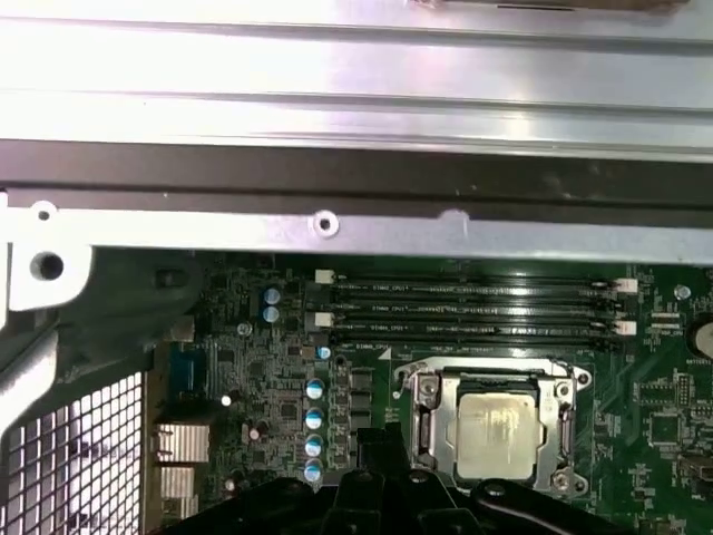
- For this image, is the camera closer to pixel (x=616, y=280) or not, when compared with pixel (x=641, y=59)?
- yep
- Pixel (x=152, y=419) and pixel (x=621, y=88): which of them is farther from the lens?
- pixel (x=621, y=88)
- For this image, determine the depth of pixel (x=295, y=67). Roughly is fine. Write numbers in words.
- twenty-five centimetres
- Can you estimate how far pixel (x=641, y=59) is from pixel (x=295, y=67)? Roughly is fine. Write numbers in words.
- twenty centimetres
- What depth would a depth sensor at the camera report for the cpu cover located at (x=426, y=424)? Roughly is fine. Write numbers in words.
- twenty-two centimetres
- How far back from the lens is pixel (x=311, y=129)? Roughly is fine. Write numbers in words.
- twenty-six centimetres
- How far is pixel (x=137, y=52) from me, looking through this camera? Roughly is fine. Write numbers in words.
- twenty-five centimetres
